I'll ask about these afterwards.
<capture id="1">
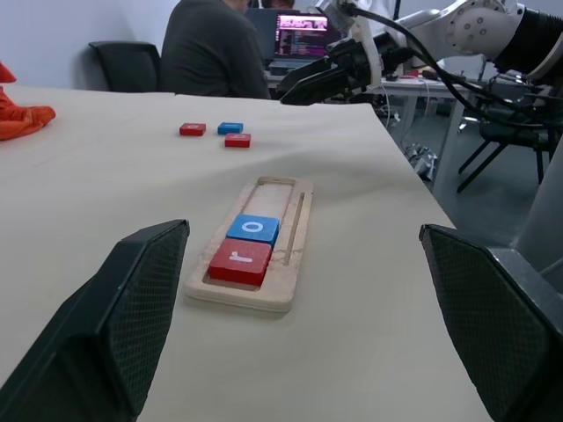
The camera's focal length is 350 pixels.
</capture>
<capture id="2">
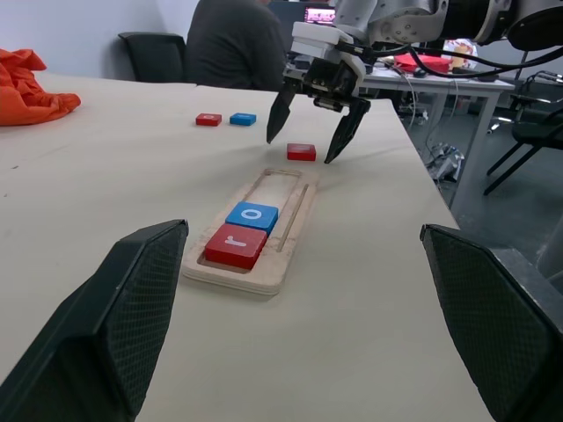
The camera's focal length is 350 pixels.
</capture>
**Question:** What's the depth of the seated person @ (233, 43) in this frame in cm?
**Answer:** roughly 92.4 cm

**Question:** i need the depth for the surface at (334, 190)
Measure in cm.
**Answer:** roughly 32.6 cm

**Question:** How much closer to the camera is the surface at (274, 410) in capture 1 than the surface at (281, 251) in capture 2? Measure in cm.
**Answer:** 7.3 cm

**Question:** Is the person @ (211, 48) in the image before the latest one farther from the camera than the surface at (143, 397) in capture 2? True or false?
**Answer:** true

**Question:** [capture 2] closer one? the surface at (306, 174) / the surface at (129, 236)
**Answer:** the surface at (129, 236)

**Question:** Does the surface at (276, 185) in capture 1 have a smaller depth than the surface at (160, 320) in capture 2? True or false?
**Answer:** false

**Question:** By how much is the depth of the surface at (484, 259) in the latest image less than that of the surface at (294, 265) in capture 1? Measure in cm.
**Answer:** 13.2 cm

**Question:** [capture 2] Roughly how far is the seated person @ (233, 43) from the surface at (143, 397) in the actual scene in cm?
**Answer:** roughly 99.0 cm

